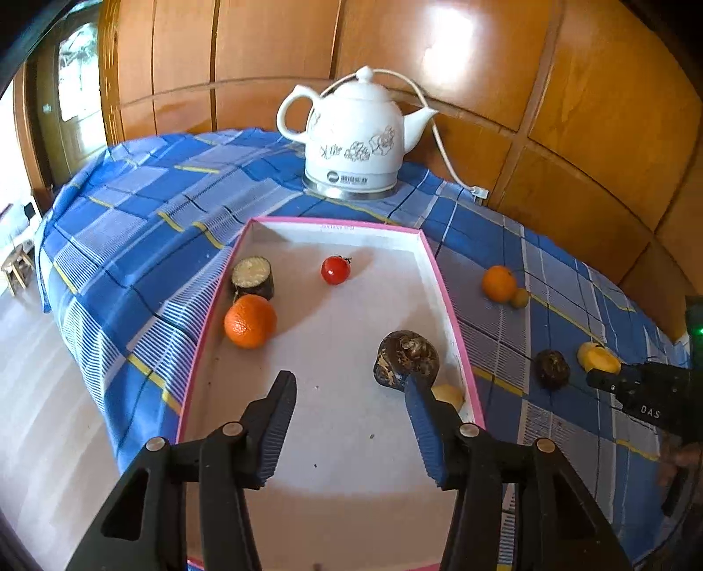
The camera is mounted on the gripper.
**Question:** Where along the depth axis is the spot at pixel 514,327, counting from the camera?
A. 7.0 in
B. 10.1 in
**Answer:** B

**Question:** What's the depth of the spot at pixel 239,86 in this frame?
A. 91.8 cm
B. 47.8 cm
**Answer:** B

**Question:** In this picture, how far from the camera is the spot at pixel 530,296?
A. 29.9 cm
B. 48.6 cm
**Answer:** A

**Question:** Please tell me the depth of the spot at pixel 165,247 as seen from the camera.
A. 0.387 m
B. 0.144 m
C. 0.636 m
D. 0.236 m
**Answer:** D

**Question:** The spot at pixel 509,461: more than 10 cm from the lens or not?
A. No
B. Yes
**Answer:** A

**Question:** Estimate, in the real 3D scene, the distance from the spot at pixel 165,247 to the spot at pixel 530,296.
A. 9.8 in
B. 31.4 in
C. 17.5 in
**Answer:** C

